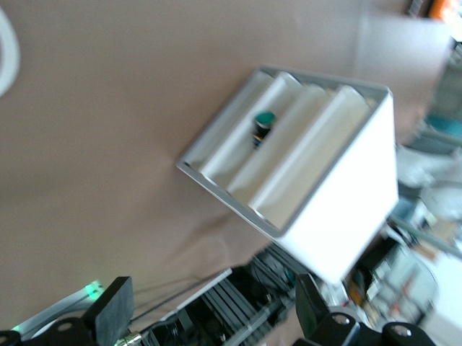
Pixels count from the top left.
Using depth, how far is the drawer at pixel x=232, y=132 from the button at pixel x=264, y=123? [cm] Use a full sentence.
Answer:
The actual distance between the drawer at pixel x=232, y=132 and the button at pixel x=264, y=123 is close to 6.3cm.
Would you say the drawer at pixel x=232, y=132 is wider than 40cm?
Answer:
No.
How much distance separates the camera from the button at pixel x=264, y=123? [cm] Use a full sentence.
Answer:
The estimated depth of the button at pixel x=264, y=123 from the camera is 52.4cm.
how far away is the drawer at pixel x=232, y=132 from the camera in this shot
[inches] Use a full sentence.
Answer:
The z-distance from the camera to the drawer at pixel x=232, y=132 is 20.5in.
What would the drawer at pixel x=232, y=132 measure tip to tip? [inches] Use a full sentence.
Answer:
The actual length of the drawer at pixel x=232, y=132 is close to 17.0in.
